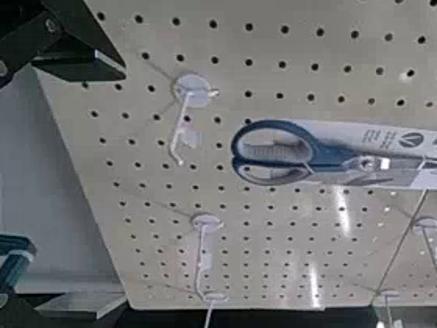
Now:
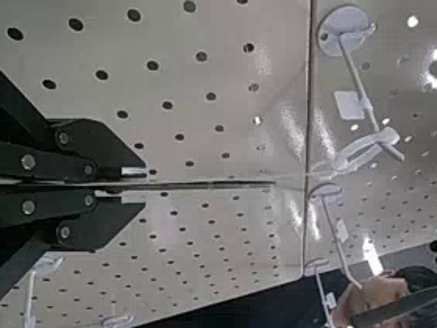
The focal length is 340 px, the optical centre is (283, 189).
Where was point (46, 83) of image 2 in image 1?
[309, 96]
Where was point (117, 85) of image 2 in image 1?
[345, 107]
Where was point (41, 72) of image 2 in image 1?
[312, 90]
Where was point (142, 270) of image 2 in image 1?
[265, 253]
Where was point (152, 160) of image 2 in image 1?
hidden
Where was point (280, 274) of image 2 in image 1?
[355, 294]
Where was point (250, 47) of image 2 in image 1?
[430, 104]
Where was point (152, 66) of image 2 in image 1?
[371, 101]
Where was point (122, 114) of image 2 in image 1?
hidden
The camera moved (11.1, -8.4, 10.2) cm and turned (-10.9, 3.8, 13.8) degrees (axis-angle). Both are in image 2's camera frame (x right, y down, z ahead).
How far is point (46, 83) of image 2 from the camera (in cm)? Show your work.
Same point in image 1: (309, 96)
Lens distortion: small
Corrected for the turn = (309, 96) rotated by (10.9, -3.8, -13.8) degrees = (255, 21)
Parallax in x = 255 - 46 = 209 px
Pixels from centre = 255 - 283 = -28 px
Depth = (focal length × move right - pixels from centre × move ahead) / parallax = (340 × 11.1 - (-28) × 10.2) / 209 = (3774 - (-285.6)) / 209 = 4059.6 / 209 = 19.4 cm
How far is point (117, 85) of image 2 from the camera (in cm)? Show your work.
Same point in image 1: (345, 107)
Lens distortion: small
Corrected for the turn = (345, 107) rotated by (10.9, -3.8, -13.8) degrees = (295, 25)
Parallax in x = 295 - 117 = 178 px
Pixels from centre = 295 - 283 = 12 px
Depth = (focal length × move right - pixels from centre × move ahead) / parallax = (340 × 11.1 - 12 × 10.2) / 178 = (3774 - 122.4) / 178 = 3651.6 / 178 = 20.5 cm
